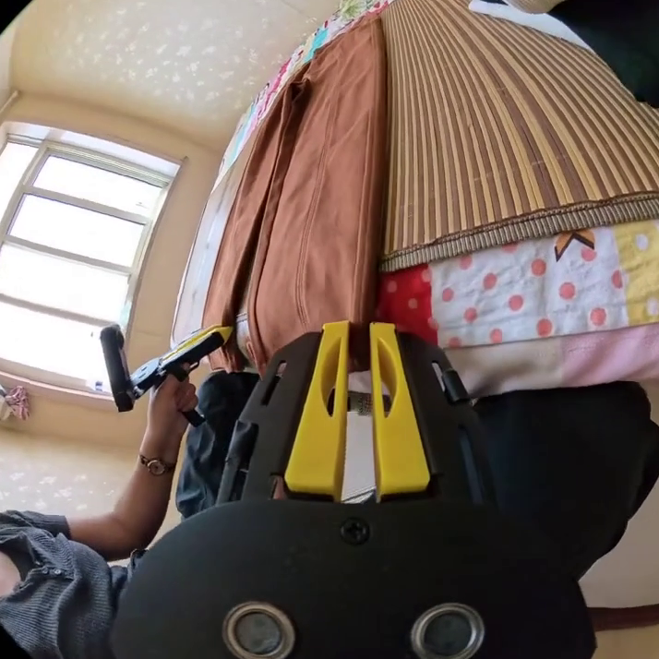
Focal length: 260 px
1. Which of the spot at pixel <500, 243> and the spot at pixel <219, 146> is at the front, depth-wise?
the spot at pixel <500, 243>
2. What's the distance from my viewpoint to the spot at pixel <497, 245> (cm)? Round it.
13cm
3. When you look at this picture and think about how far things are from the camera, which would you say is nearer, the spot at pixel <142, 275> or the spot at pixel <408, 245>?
the spot at pixel <408, 245>
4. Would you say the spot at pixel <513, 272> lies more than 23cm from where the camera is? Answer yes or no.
no
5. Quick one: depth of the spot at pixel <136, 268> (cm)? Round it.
166cm
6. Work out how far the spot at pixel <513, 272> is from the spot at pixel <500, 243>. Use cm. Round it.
2cm
